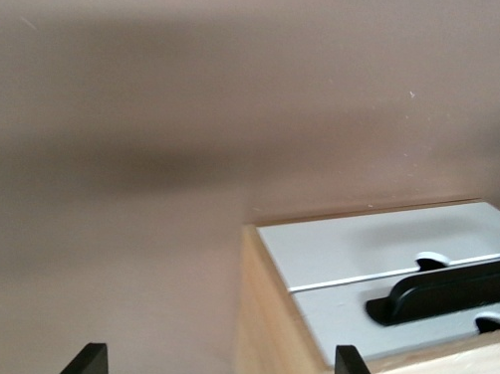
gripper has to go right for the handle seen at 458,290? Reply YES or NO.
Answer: YES
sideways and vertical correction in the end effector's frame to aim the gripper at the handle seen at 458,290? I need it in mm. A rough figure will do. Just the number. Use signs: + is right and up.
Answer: [198, -28]
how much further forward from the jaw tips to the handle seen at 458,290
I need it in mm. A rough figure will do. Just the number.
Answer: 175
